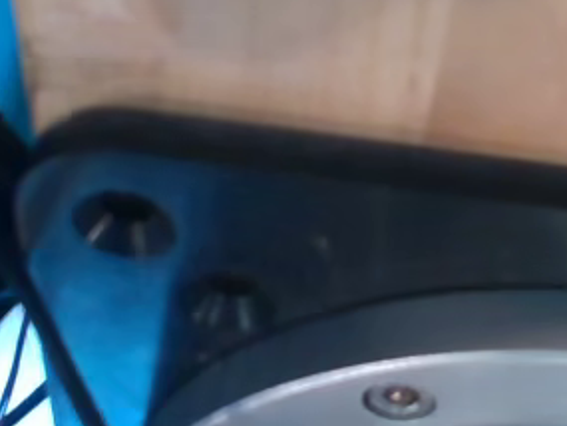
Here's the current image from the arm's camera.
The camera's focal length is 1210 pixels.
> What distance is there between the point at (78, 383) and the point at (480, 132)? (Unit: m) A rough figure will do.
Roughly 0.06 metres.
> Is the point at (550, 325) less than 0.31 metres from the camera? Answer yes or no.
Yes.
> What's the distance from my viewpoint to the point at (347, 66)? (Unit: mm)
Depth: 119 millimetres.
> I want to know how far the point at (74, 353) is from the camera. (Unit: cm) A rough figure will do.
15 centimetres from the camera.
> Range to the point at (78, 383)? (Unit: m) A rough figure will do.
Roughly 0.14 metres from the viewpoint.
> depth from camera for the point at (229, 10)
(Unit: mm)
Roughly 116 millimetres.
